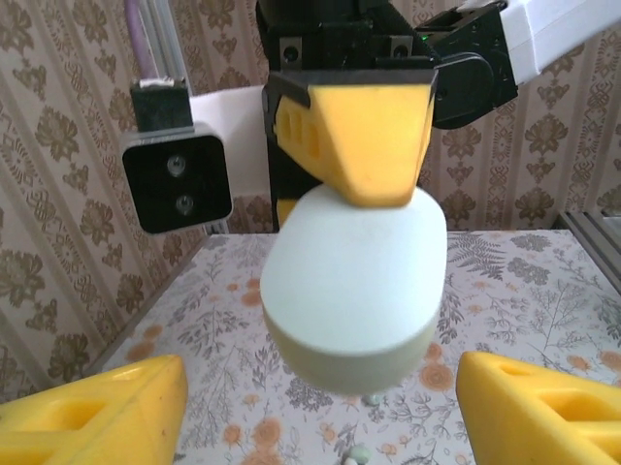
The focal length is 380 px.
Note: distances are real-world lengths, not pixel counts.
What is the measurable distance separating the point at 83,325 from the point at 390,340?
1.968ft

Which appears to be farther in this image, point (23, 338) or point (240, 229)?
point (240, 229)

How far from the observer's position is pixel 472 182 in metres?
0.73

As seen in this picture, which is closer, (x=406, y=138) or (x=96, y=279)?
(x=406, y=138)

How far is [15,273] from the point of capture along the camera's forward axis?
0.45m

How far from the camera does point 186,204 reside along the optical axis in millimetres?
165

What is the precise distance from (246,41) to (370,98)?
67.7cm

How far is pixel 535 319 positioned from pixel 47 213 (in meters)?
0.66

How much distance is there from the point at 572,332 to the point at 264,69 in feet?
2.11

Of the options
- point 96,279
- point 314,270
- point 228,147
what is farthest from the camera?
point 96,279

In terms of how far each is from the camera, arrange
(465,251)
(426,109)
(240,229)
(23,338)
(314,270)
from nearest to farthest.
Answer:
(314,270) < (426,109) < (23,338) < (465,251) < (240,229)

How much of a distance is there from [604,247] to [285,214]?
26.29 inches

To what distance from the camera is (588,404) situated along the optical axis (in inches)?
2.57

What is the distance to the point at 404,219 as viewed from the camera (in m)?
0.09

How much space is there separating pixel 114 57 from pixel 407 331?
706 mm

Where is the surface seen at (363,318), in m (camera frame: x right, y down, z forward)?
(0.009, 0.016, 0.070)

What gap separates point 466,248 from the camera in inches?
26.08

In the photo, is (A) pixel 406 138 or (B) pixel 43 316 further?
(B) pixel 43 316

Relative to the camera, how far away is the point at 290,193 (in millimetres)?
166

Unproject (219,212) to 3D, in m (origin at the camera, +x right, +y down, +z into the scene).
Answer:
(-0.043, -0.009, 0.173)

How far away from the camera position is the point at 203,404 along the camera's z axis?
44.8cm

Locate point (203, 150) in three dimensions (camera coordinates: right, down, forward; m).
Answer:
(-0.046, -0.034, 0.158)

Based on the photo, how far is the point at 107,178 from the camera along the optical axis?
1.944 ft
